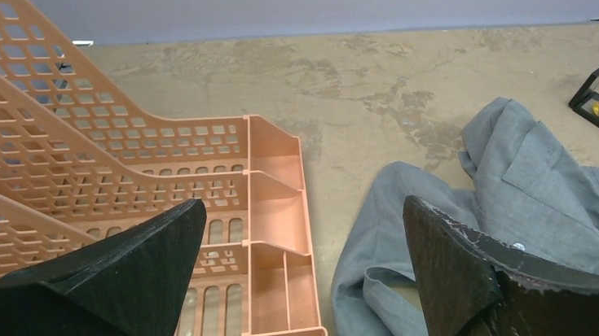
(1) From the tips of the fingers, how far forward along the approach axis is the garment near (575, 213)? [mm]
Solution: 103
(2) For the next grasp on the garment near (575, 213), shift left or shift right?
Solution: right
